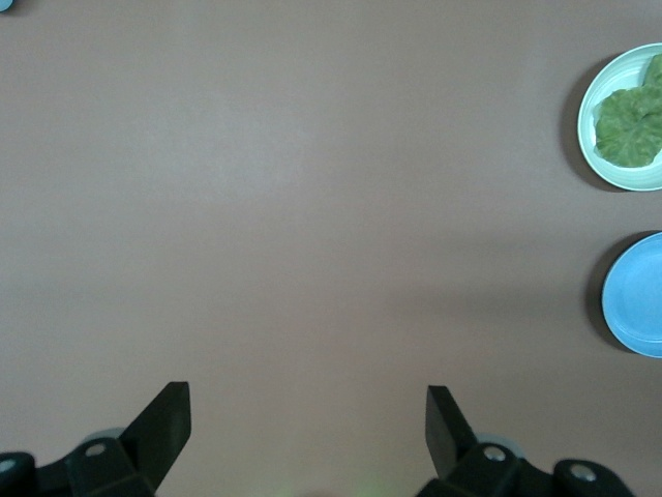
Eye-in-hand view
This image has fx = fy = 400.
The distance of the lettuce at pixel (629, 126) from the mint plate at pixel (592, 103) is about 6.3 cm.
The lettuce at pixel (629, 126) lies at roughly 57.1 cm from the camera.
The z-distance from the camera to the mint plate at pixel (592, 103) is 57.1 cm.
From where the picture was taken, pixel (53, 395) is about 70.8 cm away.
Pixel (510, 319) appears at a camera distance of 63.7 cm.
The estimated depth of pixel (53, 353) from the camera is 69.5 cm.
The straight-line distance between pixel (54, 231) and pixel (382, 269) is 54.5 cm.
The estimated depth of pixel (474, 311) from the camera is 63.8 cm.
